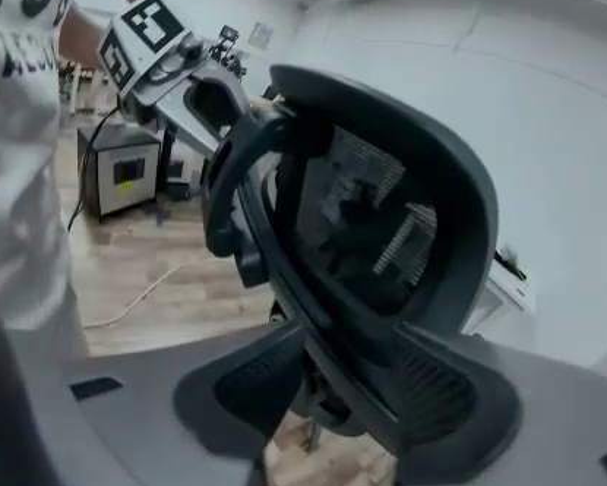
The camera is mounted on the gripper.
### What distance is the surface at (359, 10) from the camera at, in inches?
Close to 88.2 in.

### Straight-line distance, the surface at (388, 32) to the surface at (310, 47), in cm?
Looks like 206.8 cm.

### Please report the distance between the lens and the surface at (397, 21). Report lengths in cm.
It's roughly 173.4 cm from the lens.

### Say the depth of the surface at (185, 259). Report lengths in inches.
Around 51.5 in.

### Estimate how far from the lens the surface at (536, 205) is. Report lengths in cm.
97.0 cm.

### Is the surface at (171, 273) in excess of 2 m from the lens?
no

